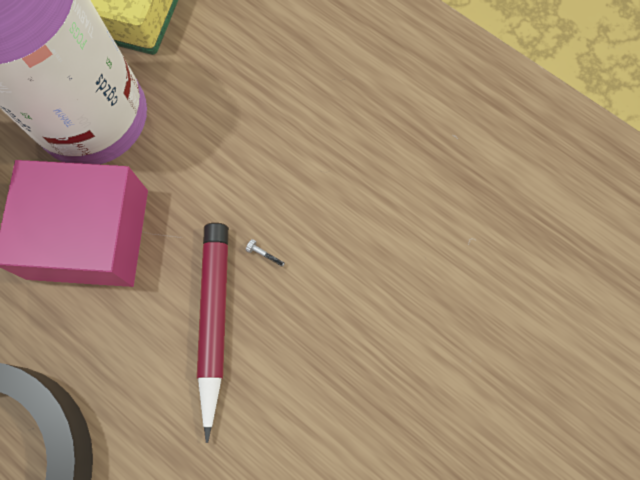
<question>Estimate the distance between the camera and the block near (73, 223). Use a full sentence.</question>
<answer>The distance between the camera and the block near (73, 223) comes out to 0.324 m.</answer>
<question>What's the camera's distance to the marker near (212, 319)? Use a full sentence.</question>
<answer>The photo places the marker near (212, 319) at a depth of 0.332 m.</answer>
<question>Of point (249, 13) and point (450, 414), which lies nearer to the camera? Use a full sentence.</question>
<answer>Of point (249, 13) and point (450, 414), the camera is closer to point (450, 414).</answer>
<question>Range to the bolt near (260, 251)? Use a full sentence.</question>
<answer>Relative to the camera, the bolt near (260, 251) sits at a depth of 0.349 m.</answer>
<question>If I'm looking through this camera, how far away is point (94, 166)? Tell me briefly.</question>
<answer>The distance between the lens and point (94, 166) is 0.332 m.</answer>
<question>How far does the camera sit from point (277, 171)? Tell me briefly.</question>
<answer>Point (277, 171) has a depth from the camera of 0.367 m.</answer>
